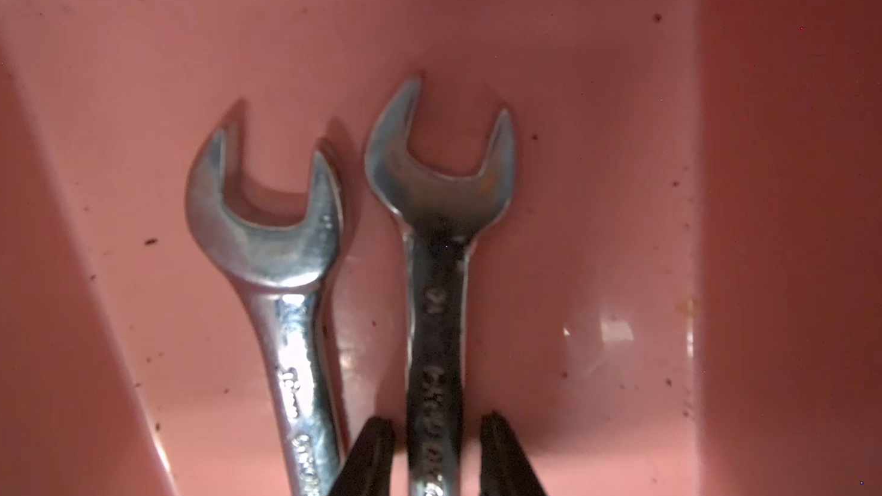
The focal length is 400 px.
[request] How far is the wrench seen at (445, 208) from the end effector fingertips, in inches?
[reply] Around 2.1 inches to the wrench seen at (445, 208).
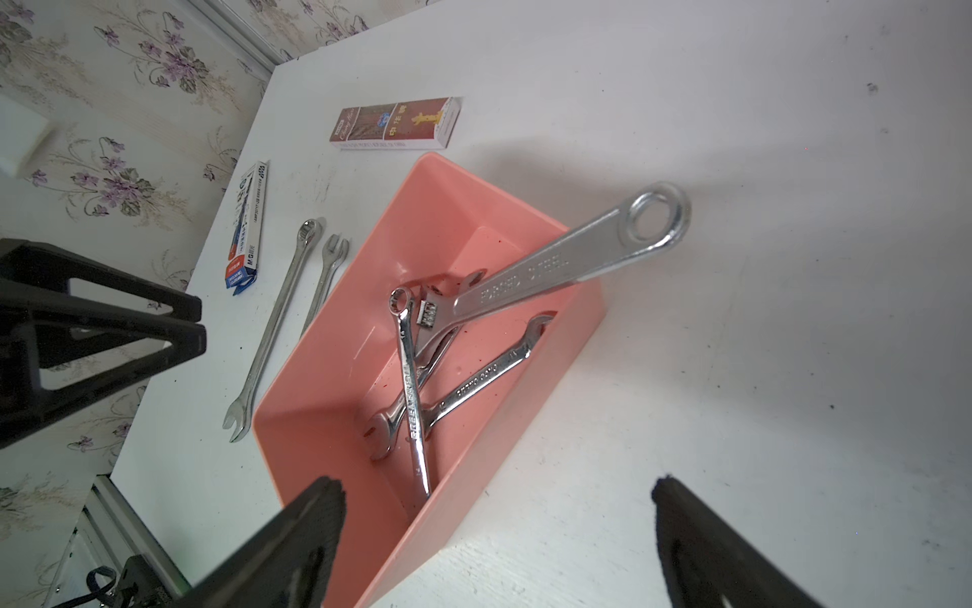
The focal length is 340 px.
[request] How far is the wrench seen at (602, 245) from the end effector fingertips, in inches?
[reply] Around 4.2 inches to the wrench seen at (602, 245).
